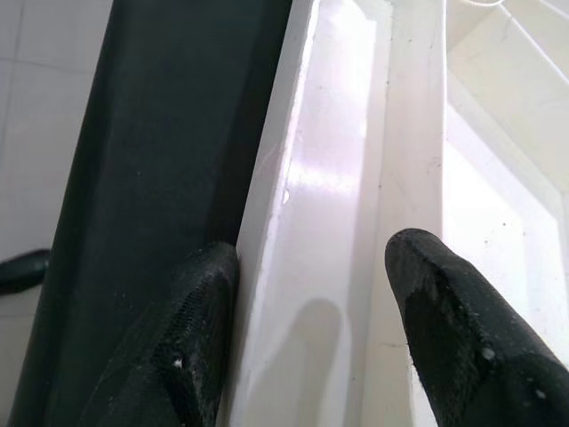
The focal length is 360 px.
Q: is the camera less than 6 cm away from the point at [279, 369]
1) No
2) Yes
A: 1
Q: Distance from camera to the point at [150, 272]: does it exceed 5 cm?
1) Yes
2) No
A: 1
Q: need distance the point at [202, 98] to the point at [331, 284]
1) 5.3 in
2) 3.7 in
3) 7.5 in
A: 2
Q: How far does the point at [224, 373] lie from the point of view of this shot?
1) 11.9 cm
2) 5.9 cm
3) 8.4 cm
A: 3
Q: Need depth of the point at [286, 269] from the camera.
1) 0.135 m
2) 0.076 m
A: 1
